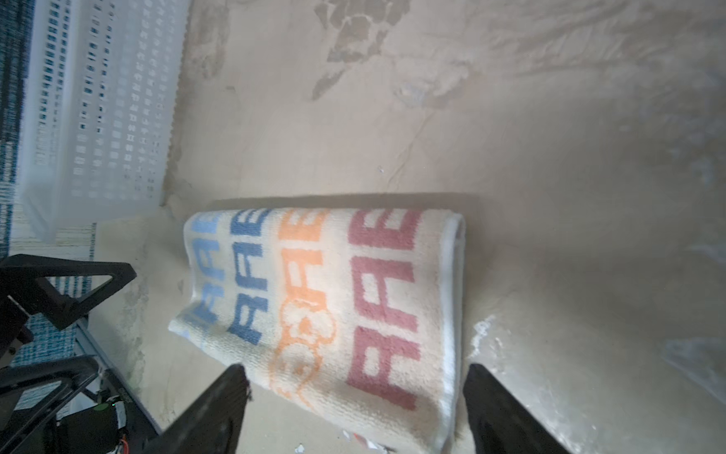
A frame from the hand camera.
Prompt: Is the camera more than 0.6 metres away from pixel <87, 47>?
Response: nope

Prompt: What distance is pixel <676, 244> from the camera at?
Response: Pixel <676, 244> sits about 0.110 metres away.

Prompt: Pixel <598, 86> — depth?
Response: Estimated at 0.124 metres.

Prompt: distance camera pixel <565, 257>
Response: Estimated at 0.129 metres.

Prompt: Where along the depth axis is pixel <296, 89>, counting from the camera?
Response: Depth: 0.230 metres.

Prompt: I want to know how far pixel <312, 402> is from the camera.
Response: Maybe 0.169 metres.

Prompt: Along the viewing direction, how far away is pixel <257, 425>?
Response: Its depth is about 0.246 metres.

